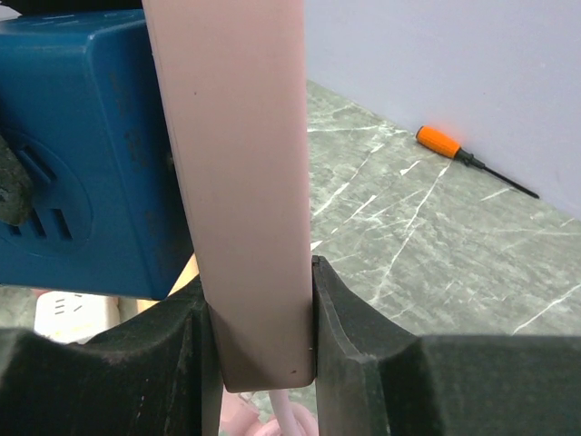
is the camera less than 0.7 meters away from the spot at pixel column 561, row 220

Yep.

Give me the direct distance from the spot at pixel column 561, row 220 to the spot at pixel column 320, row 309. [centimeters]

Approx. 53.9 centimeters.

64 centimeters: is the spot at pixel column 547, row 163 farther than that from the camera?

Nope.

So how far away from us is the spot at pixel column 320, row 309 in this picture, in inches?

Approx. 3.9 inches.

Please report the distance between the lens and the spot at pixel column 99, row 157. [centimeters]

Approx. 7.3 centimeters.

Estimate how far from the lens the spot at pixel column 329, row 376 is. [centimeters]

Approx. 8.4 centimeters.

